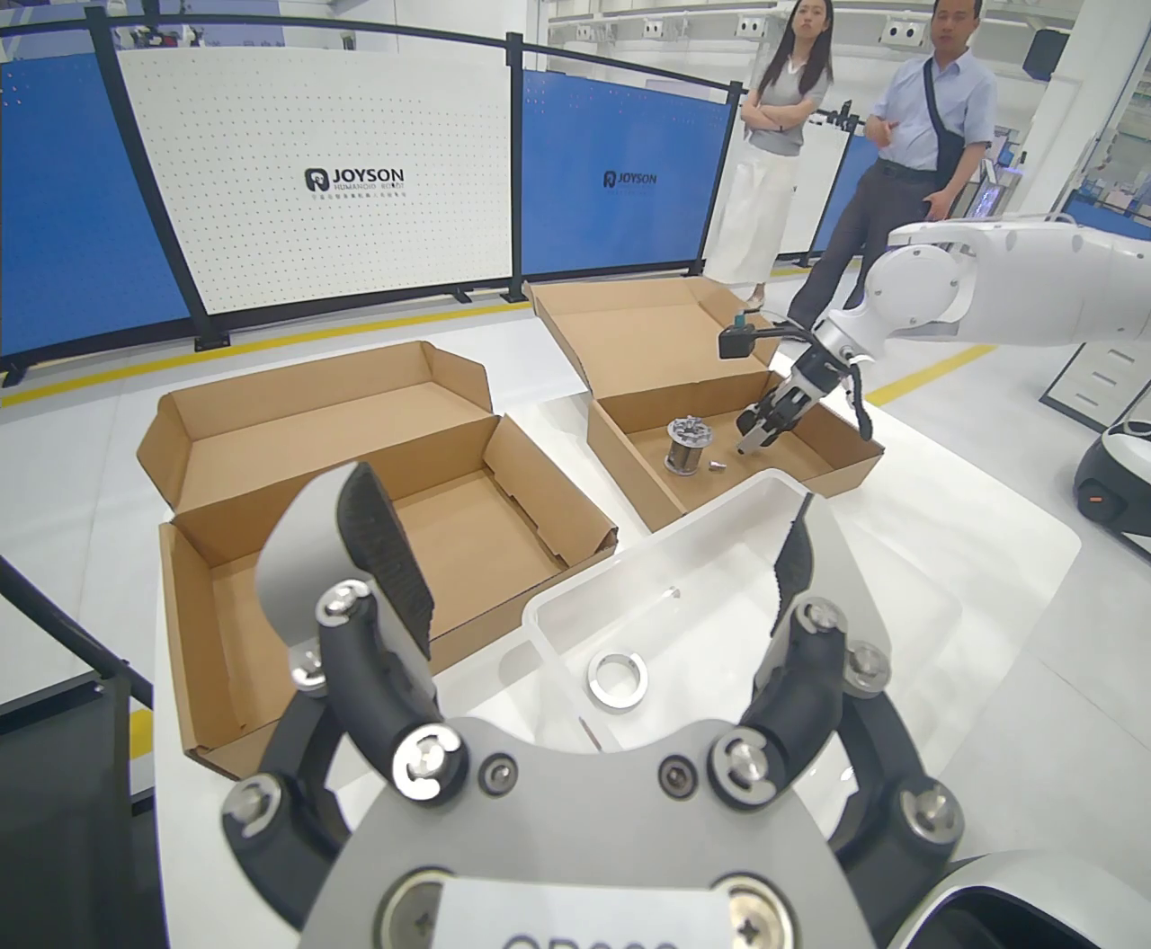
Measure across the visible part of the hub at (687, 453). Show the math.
Real span ≈ 7.2 cm
Edge pixels: (686, 475), (691, 417)
Apparent span = sqrt((691 - 686)^2 + (475 - 417)^2) = 58 px
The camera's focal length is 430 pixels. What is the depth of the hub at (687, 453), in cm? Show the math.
Depth = focal length * real span / apparent span = 430 * 7.2 / 58 = 53.4 cm
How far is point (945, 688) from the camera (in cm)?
37.2
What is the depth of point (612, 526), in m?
0.39
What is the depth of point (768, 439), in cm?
54.3
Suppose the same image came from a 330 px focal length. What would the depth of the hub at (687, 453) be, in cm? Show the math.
Depth = focal length * real span / apparent span = 330 * 7.2 / 58 = 41.0 cm
